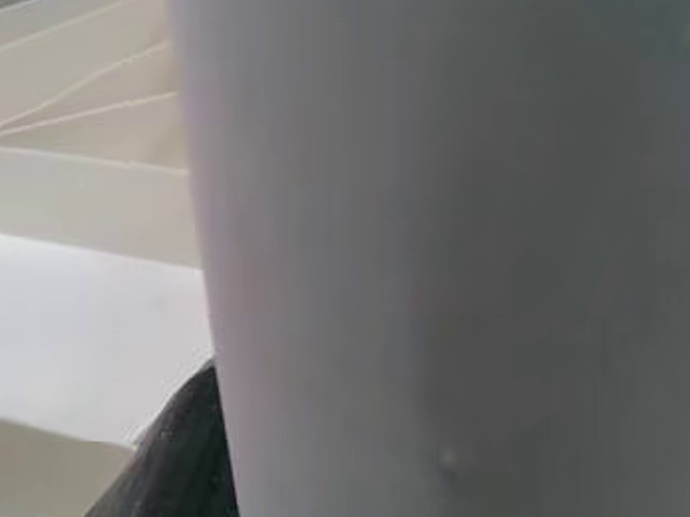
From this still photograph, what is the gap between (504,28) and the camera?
0.043 m

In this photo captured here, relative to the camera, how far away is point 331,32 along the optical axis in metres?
0.046

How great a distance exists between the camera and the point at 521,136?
0.045 metres

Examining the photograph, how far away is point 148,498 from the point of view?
0.062 metres

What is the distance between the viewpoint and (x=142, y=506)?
6.1cm

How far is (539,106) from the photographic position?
44 millimetres

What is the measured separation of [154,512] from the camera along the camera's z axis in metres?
0.061

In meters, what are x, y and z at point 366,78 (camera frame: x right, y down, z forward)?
(0.001, -0.010, 0.046)

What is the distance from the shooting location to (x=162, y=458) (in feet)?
0.214

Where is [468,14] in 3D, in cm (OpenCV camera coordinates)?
(0.7, -1.3, 4.3)

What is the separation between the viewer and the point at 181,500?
6.1 centimetres
